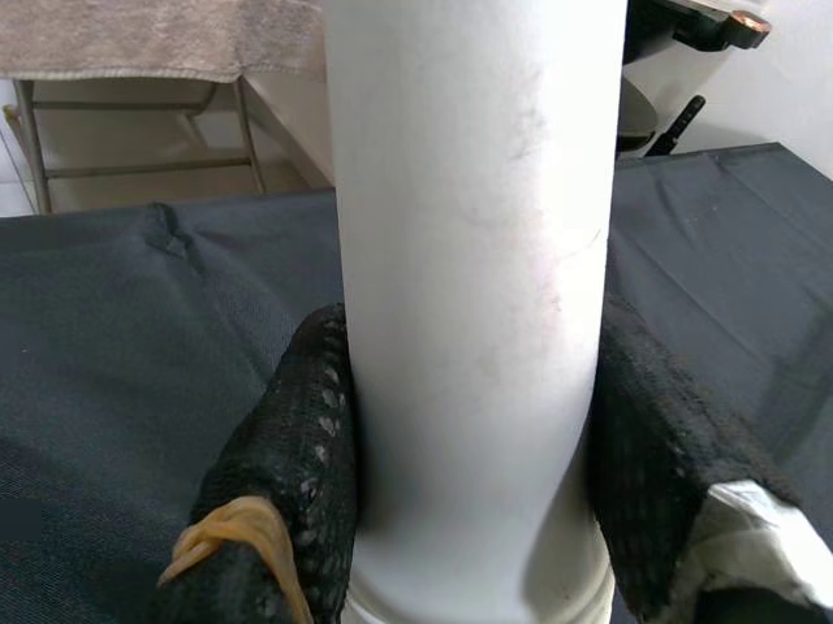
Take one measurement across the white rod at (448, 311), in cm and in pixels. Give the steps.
True size: about 3.2 cm
Edges: (348, 311), (599, 311)
Size in pixels = 599 - 348 = 251 px
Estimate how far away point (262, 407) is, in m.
0.064
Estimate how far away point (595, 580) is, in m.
0.077
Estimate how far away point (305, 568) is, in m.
0.057
